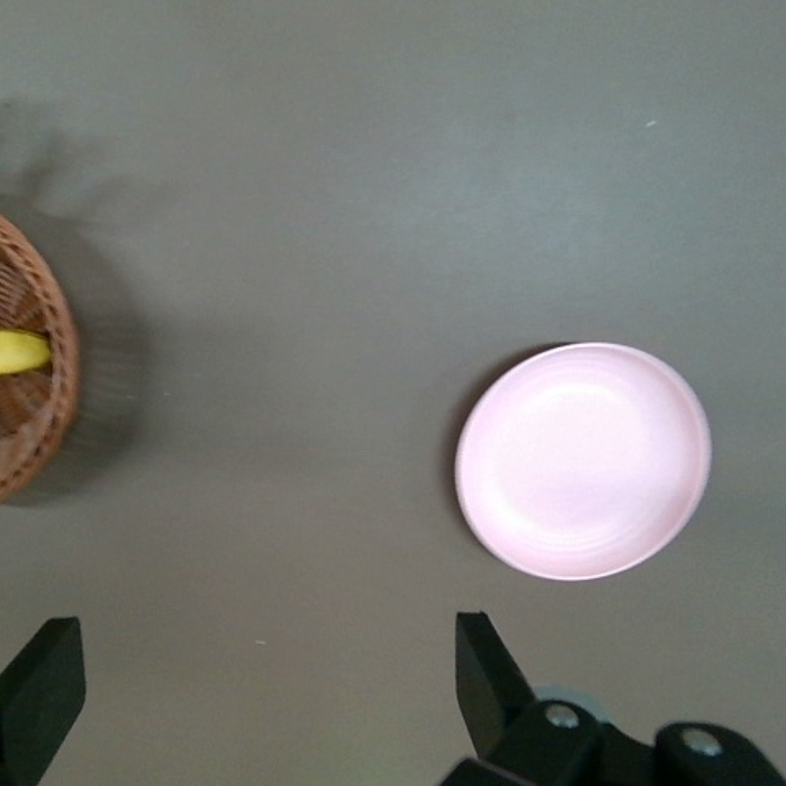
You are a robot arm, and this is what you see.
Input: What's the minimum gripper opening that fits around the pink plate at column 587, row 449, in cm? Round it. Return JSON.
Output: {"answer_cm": 20}
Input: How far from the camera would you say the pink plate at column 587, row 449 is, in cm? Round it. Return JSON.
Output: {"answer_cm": 51}
